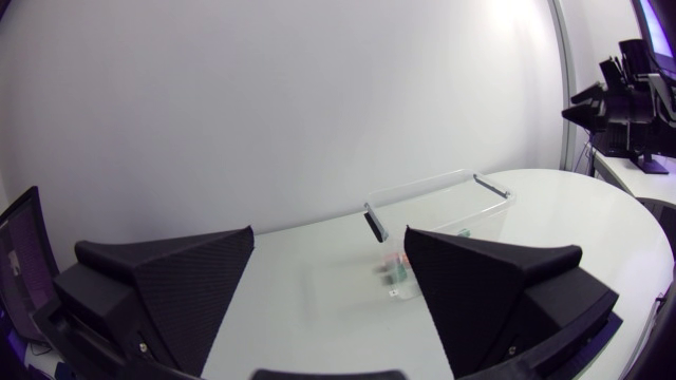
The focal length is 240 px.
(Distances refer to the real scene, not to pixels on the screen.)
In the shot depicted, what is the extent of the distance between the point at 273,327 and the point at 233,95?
612 mm

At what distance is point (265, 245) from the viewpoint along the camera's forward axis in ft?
2.295

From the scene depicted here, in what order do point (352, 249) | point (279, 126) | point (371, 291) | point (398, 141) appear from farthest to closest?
point (398, 141) > point (279, 126) > point (352, 249) > point (371, 291)

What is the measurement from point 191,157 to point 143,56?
1.295 feet

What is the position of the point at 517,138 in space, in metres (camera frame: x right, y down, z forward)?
(0.872, -0.154, 0.847)

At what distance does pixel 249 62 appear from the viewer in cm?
61.8

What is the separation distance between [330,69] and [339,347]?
0.691 m

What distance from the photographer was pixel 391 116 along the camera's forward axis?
732 millimetres

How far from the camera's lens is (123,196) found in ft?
2.162

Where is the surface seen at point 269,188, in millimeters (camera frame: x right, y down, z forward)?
(-184, 52, 742)

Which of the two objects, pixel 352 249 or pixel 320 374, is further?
pixel 352 249

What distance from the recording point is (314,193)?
770 mm

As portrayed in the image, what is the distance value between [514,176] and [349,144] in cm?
70.5

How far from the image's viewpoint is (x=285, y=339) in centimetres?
36.8

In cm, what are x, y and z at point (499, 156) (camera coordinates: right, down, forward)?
(74.7, -6.7, 85.4)

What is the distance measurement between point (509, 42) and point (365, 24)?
0.688 metres

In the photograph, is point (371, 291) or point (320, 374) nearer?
point (320, 374)

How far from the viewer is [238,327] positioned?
402 mm

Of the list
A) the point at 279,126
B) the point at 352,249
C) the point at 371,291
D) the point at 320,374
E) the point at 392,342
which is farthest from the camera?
the point at 279,126

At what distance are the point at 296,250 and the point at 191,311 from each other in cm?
62.7

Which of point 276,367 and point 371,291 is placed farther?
point 371,291

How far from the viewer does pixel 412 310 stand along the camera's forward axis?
38.0cm

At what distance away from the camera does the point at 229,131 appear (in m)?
0.669
